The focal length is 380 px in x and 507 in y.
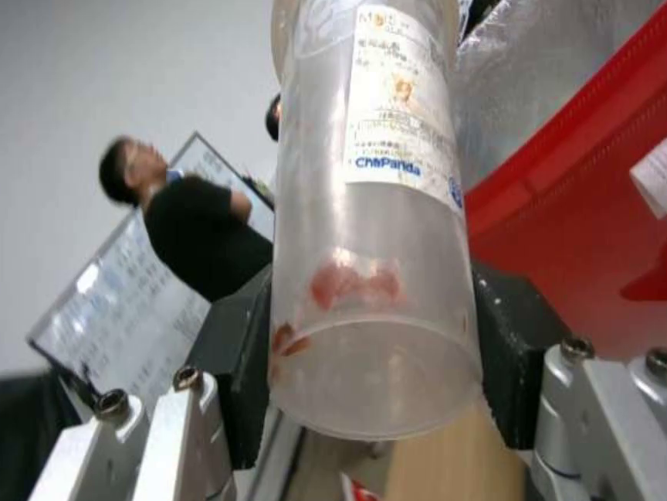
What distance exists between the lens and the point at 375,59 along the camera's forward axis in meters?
0.116

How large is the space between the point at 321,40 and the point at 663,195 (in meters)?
0.142

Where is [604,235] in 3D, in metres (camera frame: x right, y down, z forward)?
(0.132, -0.005, 0.183)

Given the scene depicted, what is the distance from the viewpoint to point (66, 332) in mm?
1966

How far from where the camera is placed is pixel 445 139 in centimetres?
11.7

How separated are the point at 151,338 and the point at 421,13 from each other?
2.352 meters

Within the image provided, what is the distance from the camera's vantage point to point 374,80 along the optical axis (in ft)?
0.371

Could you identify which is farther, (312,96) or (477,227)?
(477,227)

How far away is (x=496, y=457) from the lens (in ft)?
1.466

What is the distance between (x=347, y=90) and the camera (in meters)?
0.113

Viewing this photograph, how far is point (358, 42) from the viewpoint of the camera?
118mm

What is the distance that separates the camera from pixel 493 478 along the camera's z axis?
1.430ft

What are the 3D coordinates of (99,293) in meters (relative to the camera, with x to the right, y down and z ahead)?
(-1.314, 0.182, 2.101)

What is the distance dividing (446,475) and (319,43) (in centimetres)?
48.7

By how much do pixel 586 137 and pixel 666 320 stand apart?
115mm

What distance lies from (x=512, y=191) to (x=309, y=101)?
11.0 cm

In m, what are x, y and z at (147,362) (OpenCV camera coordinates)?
(-1.056, 0.476, 2.117)

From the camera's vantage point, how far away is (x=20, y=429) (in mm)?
843

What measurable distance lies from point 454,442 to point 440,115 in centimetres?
47.2
